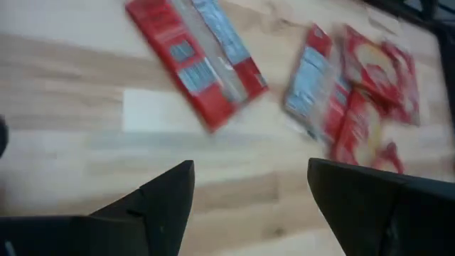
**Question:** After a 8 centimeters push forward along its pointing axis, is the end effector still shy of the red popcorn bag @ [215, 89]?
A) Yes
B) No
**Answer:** A)

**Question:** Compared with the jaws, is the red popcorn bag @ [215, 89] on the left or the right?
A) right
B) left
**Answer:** B)

